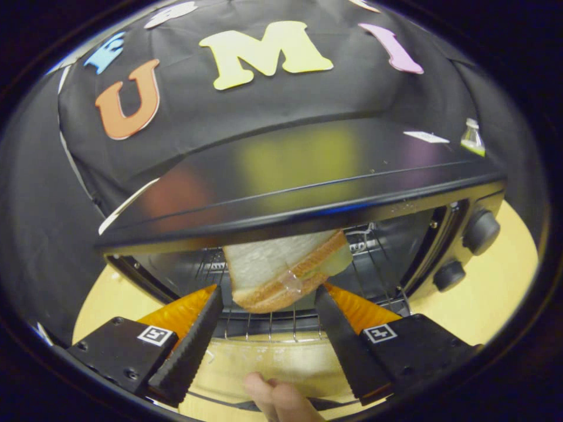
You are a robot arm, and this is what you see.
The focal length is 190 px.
What is the distance between the camera and the surface at x=148, y=326 in centimeters? Roughly is fine. -> 6 cm
The surface at x=263, y=111 is how far from the camera in centimeters? Roughly is fine. -> 41 cm
Would you say the surface at x=402, y=119 sits under 23 cm away from the camera? Answer yes or no. -> no
How far off is the surface at x=408, y=292 from whoever took this picture in centimeters? Roughly is fine. -> 15 cm
The surface at x=271, y=349 closer than 6.2 cm to the lens? Answer yes or no. -> no
I want to know how far the surface at x=157, y=262 is from the camera. [centimeters] Roughly is fine. -> 14 cm
